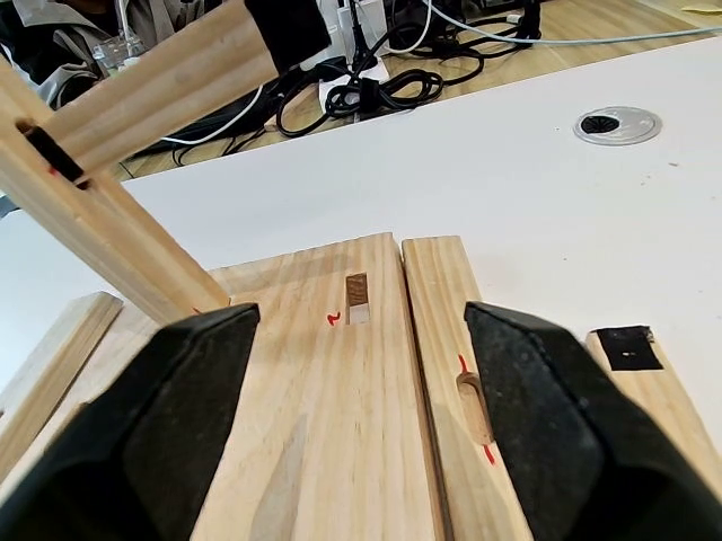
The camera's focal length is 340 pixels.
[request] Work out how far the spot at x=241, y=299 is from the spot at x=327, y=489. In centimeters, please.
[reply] 12.5 cm
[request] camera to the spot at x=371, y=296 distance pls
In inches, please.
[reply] 7.4 in
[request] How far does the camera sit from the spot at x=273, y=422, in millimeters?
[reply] 156 mm
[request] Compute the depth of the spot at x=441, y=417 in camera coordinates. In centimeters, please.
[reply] 13.9 cm
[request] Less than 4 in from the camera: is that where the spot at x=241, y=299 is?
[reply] No
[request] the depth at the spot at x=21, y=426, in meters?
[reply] 0.209 m
